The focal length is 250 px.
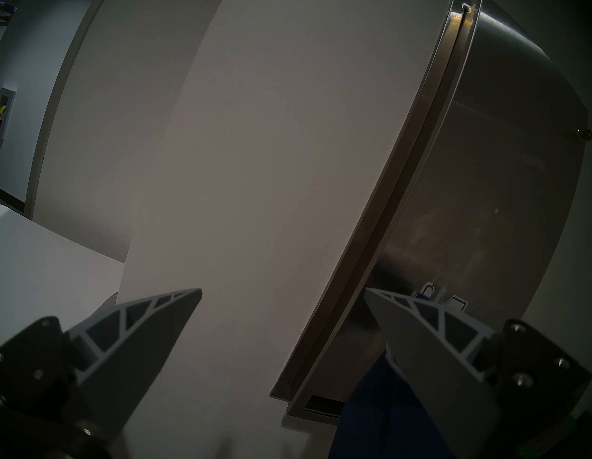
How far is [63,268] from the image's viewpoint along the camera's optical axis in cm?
40.3

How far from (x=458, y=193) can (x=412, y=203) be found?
0.211 ft

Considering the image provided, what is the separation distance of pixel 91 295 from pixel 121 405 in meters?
0.46

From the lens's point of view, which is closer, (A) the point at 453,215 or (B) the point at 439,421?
(B) the point at 439,421

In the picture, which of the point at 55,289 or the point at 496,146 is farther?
the point at 55,289

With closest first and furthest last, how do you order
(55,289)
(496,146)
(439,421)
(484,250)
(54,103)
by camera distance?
(439,421)
(496,146)
(484,250)
(55,289)
(54,103)

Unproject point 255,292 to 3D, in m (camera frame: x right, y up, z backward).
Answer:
(-0.057, -0.090, -0.354)

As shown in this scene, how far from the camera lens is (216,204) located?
0.32 m

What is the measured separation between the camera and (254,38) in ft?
0.92

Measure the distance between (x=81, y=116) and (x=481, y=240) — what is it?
2.792 ft

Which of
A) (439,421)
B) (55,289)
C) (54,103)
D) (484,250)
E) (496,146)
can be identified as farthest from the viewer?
(54,103)

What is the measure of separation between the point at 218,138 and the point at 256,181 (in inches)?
2.87

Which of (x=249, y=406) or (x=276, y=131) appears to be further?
(x=249, y=406)

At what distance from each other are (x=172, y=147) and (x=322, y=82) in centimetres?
20.8

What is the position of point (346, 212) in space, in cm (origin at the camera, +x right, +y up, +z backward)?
(7.0, 2.2, -34.1)

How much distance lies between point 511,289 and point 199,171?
48.0 cm

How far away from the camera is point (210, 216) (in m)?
0.32

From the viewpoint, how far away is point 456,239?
30.9 centimetres

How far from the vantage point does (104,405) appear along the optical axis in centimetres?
5.2

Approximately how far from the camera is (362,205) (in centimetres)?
34.2

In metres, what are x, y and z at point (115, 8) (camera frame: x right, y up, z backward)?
(-0.442, 0.547, -0.450)

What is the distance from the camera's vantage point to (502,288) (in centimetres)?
33.6

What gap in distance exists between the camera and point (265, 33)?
28.0 cm
